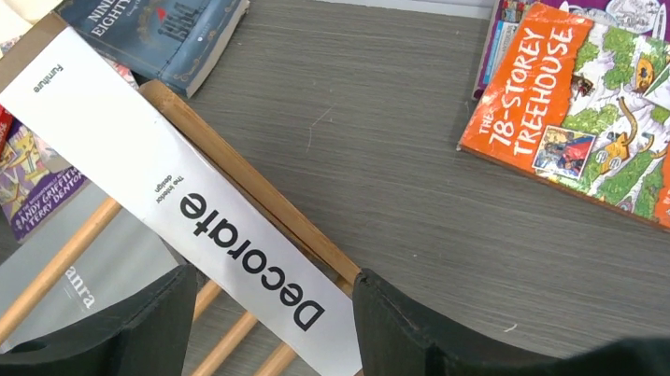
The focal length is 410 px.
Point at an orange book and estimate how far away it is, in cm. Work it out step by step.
Pixel: (575, 121)
Endpoints: (568, 190), (627, 31)
Span in pixels = √((627 − 568)² + (190 − 31)²) = 170 px
Actual span ≈ 13.4 cm
Distance from the camera = focal length × actual span ÷ span in pixels = 410 × 13.4 ÷ 170 = 32.3 cm
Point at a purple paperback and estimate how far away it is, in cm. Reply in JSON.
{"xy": [33, 189], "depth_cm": 46.8}
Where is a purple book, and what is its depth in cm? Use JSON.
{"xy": [647, 15], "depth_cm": 35.3}
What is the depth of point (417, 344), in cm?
8.0
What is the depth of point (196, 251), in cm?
18.0
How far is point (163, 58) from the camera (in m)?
0.462
